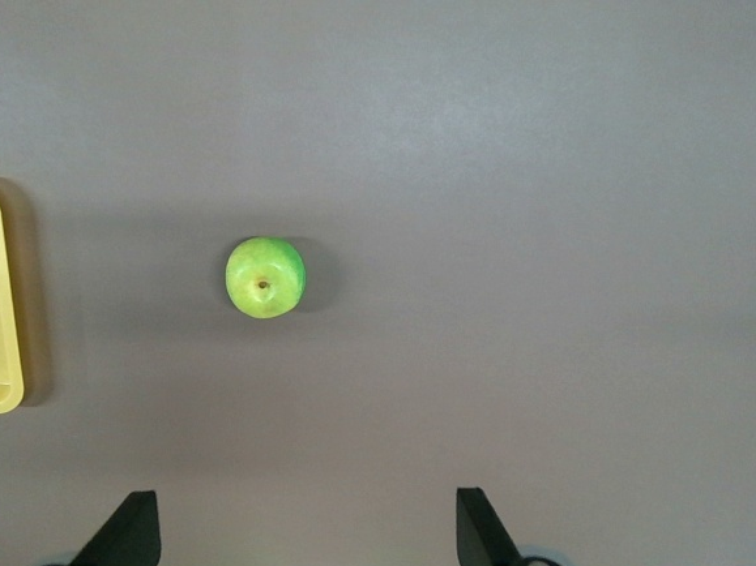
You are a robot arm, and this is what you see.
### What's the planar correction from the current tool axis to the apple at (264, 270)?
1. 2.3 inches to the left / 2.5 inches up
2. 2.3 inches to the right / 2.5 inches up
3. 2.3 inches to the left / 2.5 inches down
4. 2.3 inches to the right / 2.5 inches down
1

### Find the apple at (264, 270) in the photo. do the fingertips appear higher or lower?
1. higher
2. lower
2

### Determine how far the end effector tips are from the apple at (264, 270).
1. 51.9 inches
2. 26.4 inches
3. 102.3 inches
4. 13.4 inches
4

